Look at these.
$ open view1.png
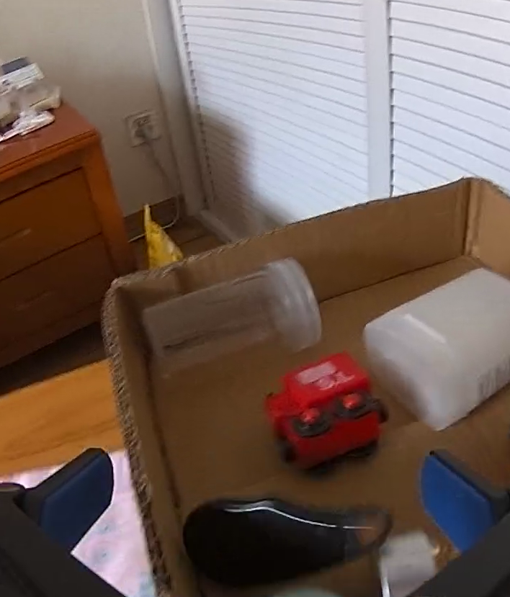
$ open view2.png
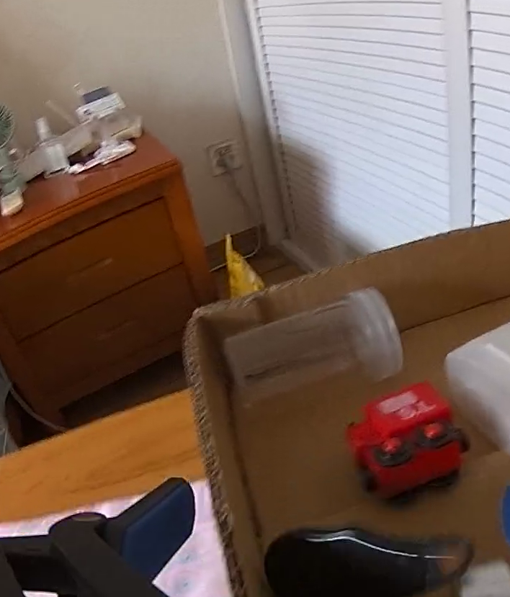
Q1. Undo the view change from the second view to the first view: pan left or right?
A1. Left.

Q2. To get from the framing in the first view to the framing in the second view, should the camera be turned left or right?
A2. Left.

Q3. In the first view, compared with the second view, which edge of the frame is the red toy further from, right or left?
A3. Right.

